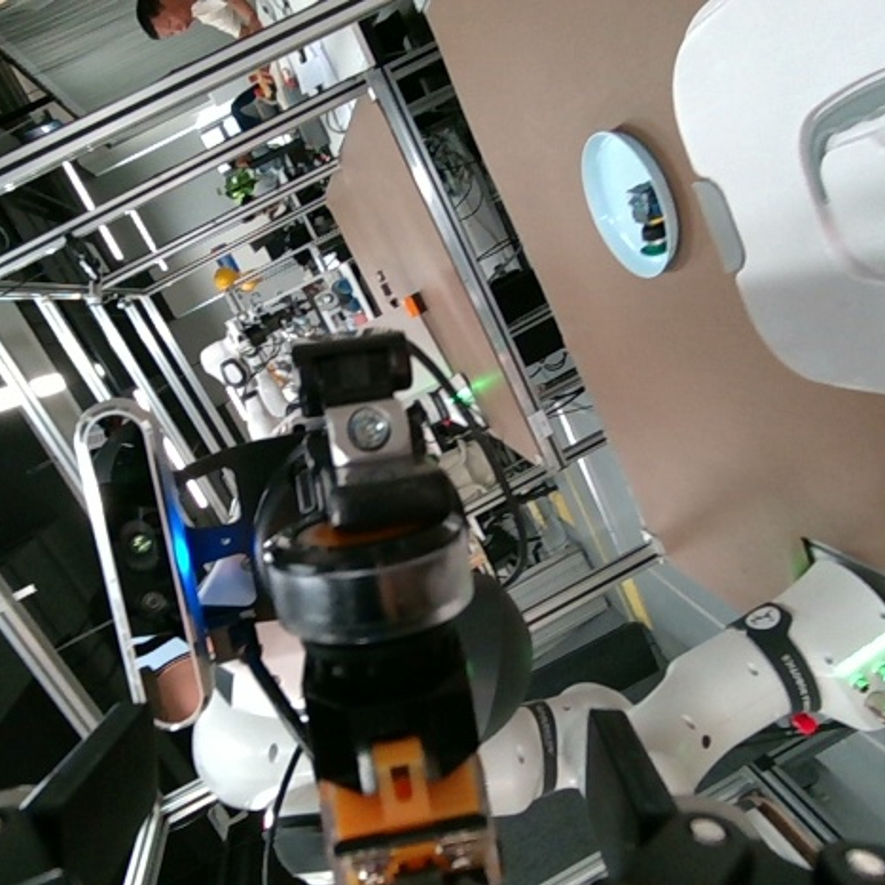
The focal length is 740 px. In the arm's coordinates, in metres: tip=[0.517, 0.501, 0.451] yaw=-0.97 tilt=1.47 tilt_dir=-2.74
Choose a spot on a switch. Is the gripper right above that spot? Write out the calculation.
Switch: pixel (391, 808)
Where the gripper would land: right of the picture
Offset right in the picture ~ 0.012 m (measured parallel to the ground, though from here the point appears left of the landing spot)
Offset up in the picture ~ 0.016 m
Picture right, in the arm's axes = (cos(yaw), sin(yaw)) = (cos(-0.97), sin(-0.97)) = (0.565, -0.825)
Picture up, in the arm's axes = (-sin(yaw), cos(yaw)) = (0.825, 0.565)
Move = offset right * picture right + offset up * picture up = 0.012 * (0.565, -0.825) + 0.016 * (0.825, 0.565) = (0.020, -0.001) m
New position = tip + move = (0.517, 0.501) + (0.020, -0.001) = (0.537, 0.500) m
Length of the move = sqrt(0.020**2 + (-0.001)**2) = 0.02002 m
Lined up (within 0.02 m)? 0.02002 >= 0.02, so no
